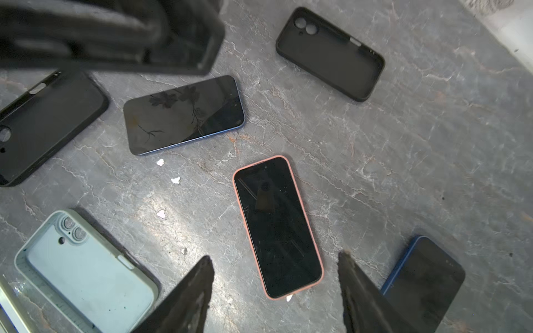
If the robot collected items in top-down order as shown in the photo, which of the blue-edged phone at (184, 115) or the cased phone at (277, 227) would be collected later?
the cased phone
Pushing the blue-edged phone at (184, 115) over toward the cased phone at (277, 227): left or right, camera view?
right
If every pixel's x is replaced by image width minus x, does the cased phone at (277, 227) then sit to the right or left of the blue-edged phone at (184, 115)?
left
